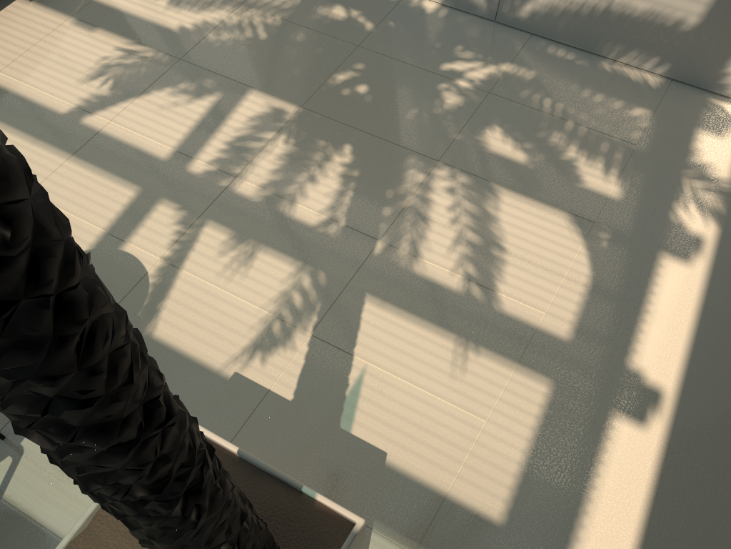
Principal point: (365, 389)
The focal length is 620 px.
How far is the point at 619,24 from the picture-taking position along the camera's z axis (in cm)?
461

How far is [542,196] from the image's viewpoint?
4143 mm

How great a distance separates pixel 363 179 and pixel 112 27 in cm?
268

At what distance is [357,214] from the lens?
4090 millimetres

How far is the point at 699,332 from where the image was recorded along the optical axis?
3634 millimetres

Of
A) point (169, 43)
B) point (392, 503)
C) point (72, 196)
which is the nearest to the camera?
point (392, 503)

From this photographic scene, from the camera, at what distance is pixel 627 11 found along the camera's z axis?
454 cm

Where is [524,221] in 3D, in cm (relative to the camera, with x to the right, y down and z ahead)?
(103, -110, 404)

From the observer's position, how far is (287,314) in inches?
147

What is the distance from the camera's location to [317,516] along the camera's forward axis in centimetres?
250

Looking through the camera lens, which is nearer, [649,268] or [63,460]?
[63,460]

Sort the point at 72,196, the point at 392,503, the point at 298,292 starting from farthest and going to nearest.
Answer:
the point at 72,196 > the point at 298,292 > the point at 392,503

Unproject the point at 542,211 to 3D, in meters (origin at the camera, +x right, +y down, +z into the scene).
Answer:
(1.16, -1.17, 4.09)

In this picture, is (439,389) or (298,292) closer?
(439,389)

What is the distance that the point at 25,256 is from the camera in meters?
0.75

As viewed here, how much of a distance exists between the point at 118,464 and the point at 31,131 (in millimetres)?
4382

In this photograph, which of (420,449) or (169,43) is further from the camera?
(169,43)

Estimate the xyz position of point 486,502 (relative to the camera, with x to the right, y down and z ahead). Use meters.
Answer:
(0.62, 0.57, 3.17)

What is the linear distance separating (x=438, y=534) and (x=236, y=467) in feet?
3.60

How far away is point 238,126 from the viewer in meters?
4.50

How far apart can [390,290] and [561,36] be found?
2765mm

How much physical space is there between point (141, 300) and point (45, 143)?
65.4 inches

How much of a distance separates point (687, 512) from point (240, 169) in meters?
3.49
